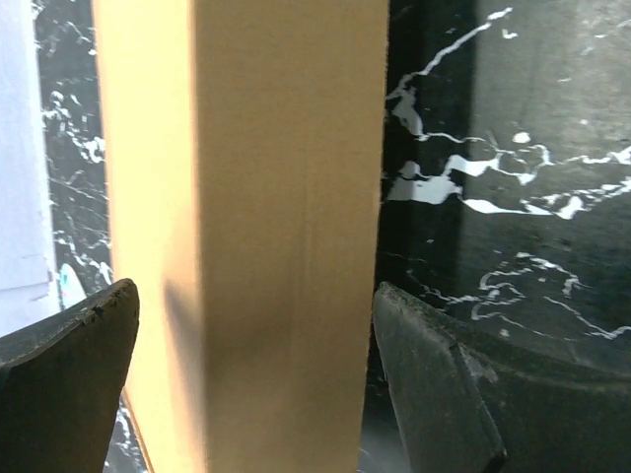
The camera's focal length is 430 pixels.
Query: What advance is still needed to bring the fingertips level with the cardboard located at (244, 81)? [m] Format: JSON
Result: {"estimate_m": 0.019}
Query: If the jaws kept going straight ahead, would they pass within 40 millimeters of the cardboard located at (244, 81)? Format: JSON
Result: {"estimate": false}
